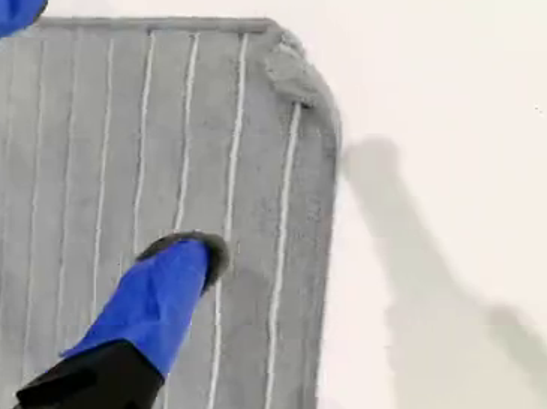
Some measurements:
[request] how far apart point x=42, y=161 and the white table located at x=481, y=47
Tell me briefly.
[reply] It's about 197 mm.
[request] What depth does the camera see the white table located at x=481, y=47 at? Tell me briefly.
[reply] 177 mm or so.
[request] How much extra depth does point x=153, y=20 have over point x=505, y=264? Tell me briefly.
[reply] 59 mm.
